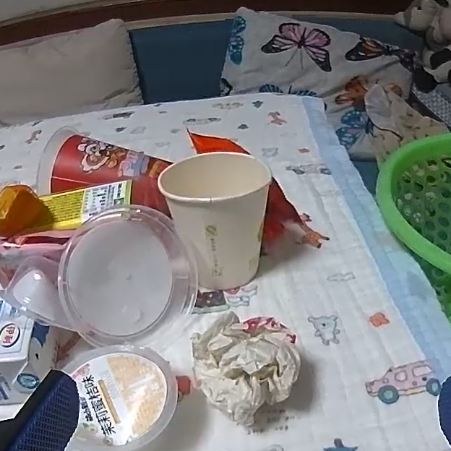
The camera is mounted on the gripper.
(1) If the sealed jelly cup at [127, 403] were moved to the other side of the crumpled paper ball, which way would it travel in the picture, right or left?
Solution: Right
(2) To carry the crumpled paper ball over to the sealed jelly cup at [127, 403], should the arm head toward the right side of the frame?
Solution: No
